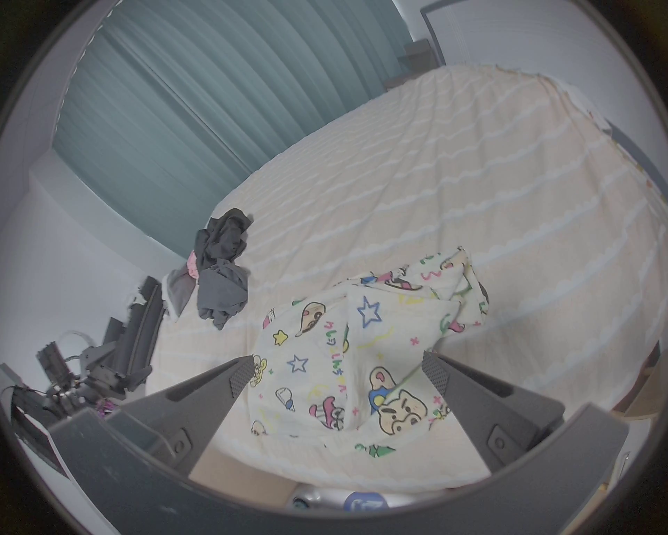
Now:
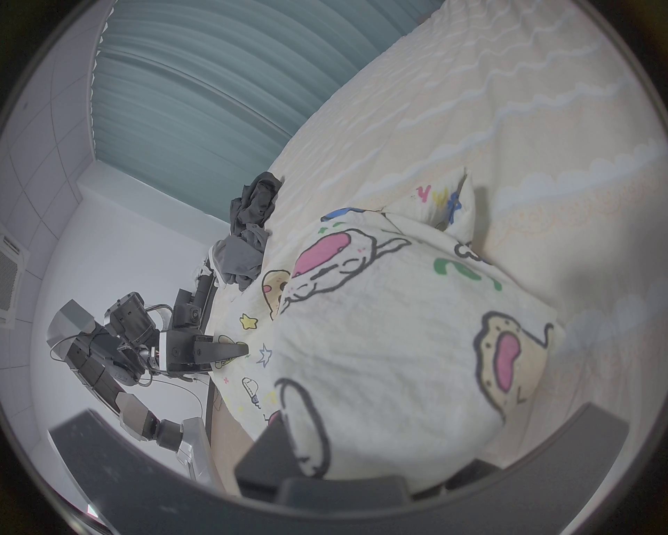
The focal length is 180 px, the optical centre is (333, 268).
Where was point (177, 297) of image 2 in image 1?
[107, 326]
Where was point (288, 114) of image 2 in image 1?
[251, 148]
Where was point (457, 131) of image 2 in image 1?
[417, 222]
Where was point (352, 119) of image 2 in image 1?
[330, 182]
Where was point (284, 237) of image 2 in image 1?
[273, 278]
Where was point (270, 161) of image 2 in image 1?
[224, 190]
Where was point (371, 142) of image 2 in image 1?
[354, 213]
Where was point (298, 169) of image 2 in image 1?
[271, 213]
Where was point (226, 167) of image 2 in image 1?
[177, 189]
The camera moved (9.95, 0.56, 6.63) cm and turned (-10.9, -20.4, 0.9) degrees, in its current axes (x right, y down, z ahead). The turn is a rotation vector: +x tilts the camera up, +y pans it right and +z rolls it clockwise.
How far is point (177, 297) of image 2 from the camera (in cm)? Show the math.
Same point in image 1: (107, 326)
Lens distortion: too large to triangulate
Estimated depth ~ 177.1 cm
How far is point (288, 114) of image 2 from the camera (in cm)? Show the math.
Same point in image 1: (251, 148)
Lens distortion: too large to triangulate
Estimated depth ~ 115.8 cm
